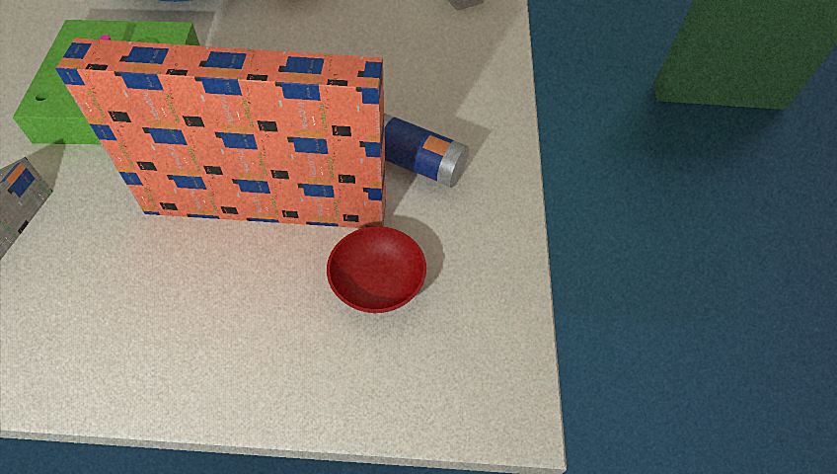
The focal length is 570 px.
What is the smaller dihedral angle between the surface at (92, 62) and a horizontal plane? 0°
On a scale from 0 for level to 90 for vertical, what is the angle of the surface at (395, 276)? 0°
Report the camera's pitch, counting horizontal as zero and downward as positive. 56°
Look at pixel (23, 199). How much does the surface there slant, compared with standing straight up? 0°
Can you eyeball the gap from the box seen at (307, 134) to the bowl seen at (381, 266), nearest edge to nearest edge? 1.4 centimeters
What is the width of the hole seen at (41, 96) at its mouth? 1.3 centimeters
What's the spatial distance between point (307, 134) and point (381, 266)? 14.9 centimeters
